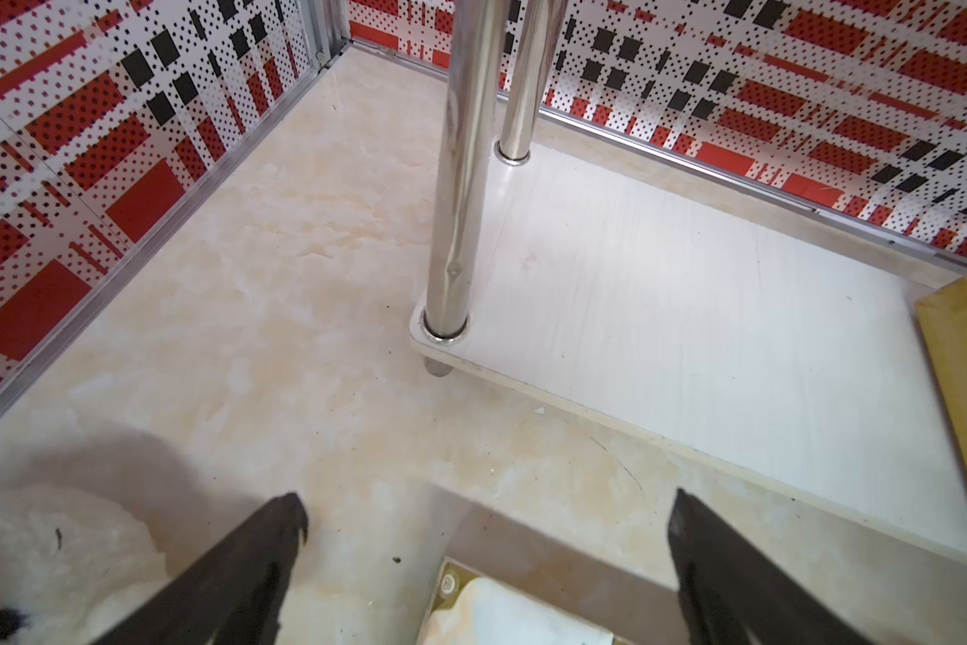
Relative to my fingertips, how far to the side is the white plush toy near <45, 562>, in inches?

left by 7.1 in

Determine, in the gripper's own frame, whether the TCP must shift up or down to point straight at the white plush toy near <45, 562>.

down

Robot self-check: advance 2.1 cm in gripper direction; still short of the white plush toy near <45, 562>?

yes

